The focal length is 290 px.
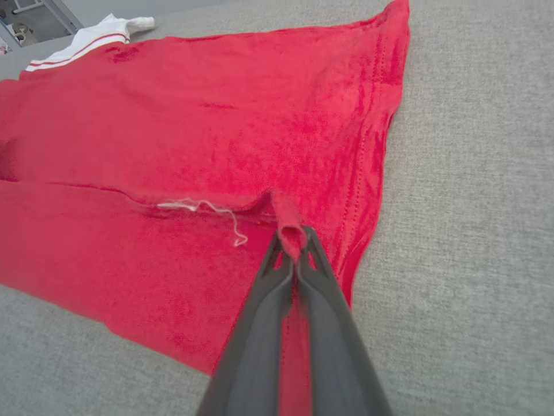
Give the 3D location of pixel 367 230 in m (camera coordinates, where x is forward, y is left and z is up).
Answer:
(0.139, -0.045, -0.011)

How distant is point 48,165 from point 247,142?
6.83 inches

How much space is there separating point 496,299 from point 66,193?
263mm

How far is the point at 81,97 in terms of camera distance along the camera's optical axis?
263 millimetres

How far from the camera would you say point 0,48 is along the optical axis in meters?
1.190

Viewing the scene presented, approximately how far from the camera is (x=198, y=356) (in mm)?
140

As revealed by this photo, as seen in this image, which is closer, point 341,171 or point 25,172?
point 341,171

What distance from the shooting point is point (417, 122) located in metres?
0.162

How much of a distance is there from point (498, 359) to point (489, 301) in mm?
22

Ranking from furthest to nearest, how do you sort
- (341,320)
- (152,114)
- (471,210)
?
(152,114)
(471,210)
(341,320)

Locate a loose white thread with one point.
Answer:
(216, 210)

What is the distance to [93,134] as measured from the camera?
0.232 m

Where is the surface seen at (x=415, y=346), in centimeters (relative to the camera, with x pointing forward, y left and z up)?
(11.8, -5.9, -5.9)

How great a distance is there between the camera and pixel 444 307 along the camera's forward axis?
0.121m

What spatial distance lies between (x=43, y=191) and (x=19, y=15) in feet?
9.305

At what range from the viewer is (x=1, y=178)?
0.791 ft

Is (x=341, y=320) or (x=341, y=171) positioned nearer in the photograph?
(x=341, y=320)

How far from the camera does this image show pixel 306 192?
0.513ft
